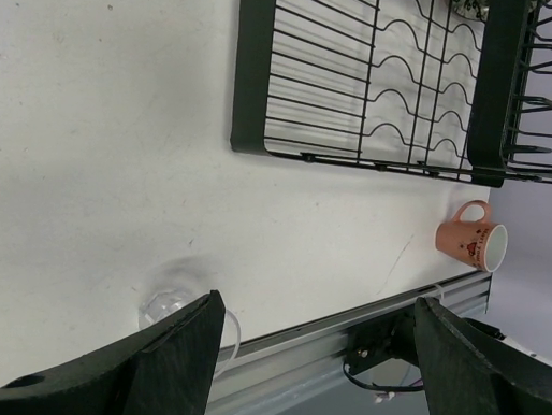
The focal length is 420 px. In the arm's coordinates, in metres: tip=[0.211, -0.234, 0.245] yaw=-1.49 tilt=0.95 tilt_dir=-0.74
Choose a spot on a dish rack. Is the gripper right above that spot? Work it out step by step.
Dish rack: pixel (371, 81)
Where the gripper would land: (98, 210)
Offset right in the picture ≈ 0.270 m
Offset up in the picture ≈ 0.106 m
Picture right, in the arm's axes = (cos(yaw), sin(yaw)) = (cos(-1.49), sin(-1.49)) = (0.081, -0.997)
Picture up, in the arm's axes = (-sin(yaw), cos(yaw)) = (0.997, 0.081)
Move = offset right × picture right + offset up × picture up = 0.270 × (0.081, -0.997) + 0.106 × (0.997, 0.081) = (0.128, -0.261) m
New position = tip + move = (0.211, -0.234) + (0.128, -0.261) = (0.339, -0.495) m
Length of the move = √(0.128² + (-0.261)²) = 0.291 m
Lined up (within 0.02 m)? 0.291 ≥ 0.02, so no
